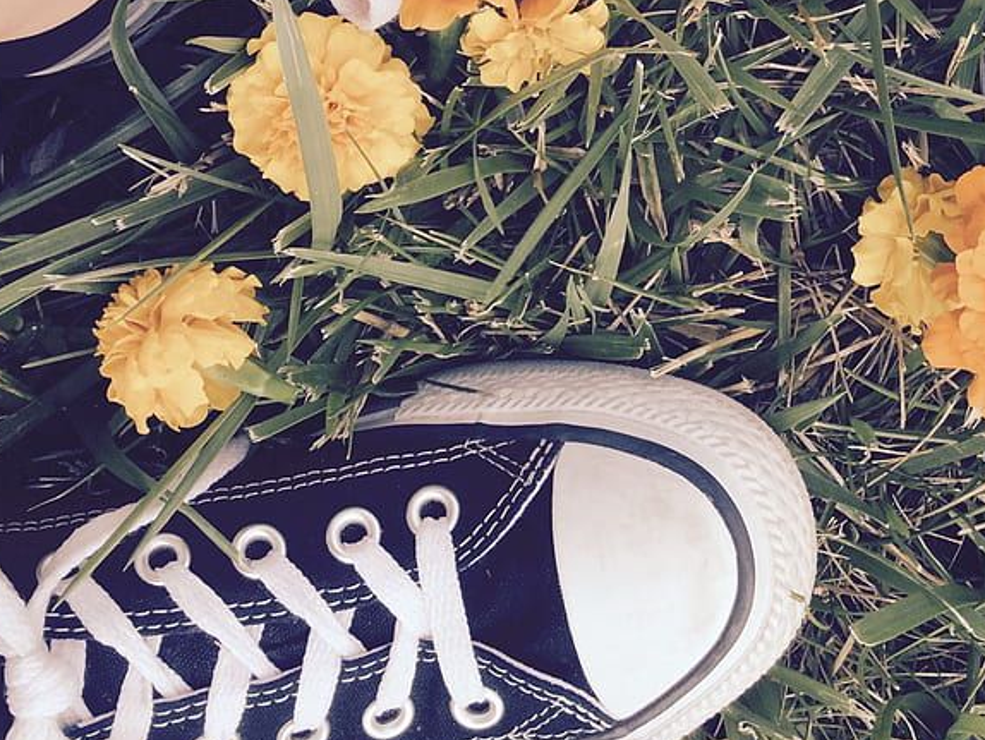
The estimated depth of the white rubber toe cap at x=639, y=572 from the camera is 20.9 inches.
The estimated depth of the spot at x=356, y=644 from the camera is 21.3 inches.
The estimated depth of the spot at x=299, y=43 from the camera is 19.4 inches.
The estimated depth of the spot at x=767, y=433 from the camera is 21.2 inches.
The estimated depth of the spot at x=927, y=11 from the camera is 21.5 inches.
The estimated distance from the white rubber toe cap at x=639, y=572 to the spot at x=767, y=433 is 1.6 inches.
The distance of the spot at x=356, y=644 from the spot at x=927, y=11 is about 7.5 inches.
